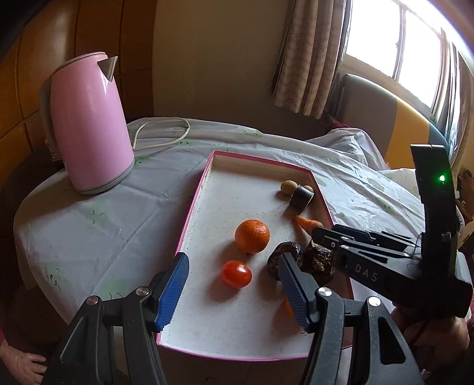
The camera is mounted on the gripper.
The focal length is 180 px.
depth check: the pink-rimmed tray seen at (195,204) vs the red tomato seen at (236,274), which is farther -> The pink-rimmed tray sits farther back.
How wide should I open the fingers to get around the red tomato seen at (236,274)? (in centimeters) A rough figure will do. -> I'd estimate 3 centimeters.
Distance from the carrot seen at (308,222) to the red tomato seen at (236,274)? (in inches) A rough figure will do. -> Estimated: 5 inches.
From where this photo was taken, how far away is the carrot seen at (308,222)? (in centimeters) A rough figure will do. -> About 23 centimeters from the camera.
